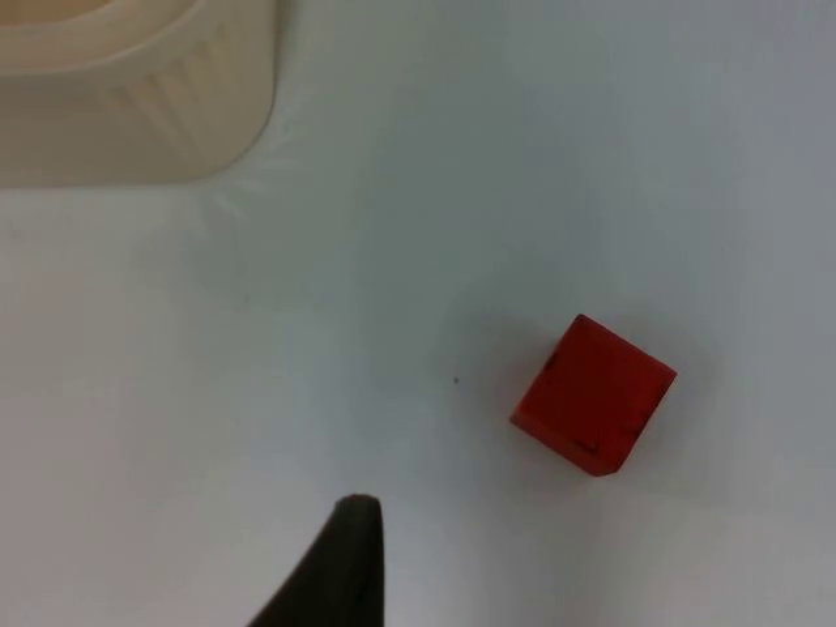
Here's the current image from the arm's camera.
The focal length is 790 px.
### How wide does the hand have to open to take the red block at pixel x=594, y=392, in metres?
0.048 metres

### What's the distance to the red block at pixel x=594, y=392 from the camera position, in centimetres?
33.7 centimetres

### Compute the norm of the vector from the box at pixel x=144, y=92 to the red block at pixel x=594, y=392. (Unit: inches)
8.7 inches

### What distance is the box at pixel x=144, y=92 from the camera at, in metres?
0.317 metres

